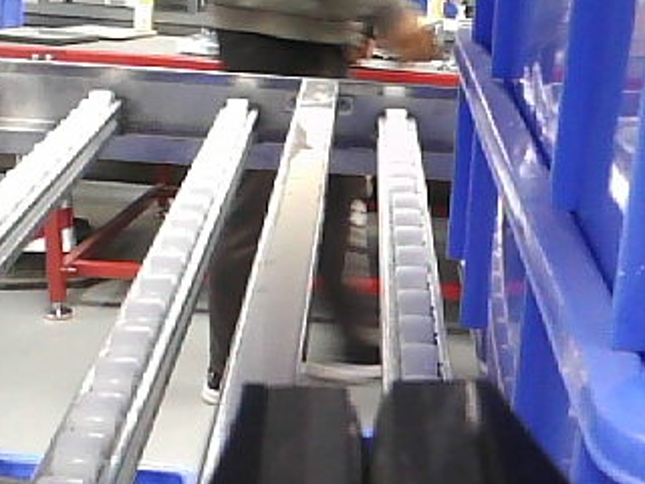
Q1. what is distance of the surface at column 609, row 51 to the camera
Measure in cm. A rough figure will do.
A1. The camera is 34 cm from the surface at column 609, row 51.

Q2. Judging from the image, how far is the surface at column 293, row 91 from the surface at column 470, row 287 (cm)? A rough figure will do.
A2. Roughly 39 cm in a straight line.

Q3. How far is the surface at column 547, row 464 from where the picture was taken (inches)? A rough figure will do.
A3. About 4 in.

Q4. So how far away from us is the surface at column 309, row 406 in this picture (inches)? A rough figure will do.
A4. Its depth is about 4 in.

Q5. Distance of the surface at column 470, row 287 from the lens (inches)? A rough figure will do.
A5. About 30 in from the camera.

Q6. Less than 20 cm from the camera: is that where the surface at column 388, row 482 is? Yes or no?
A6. Yes.

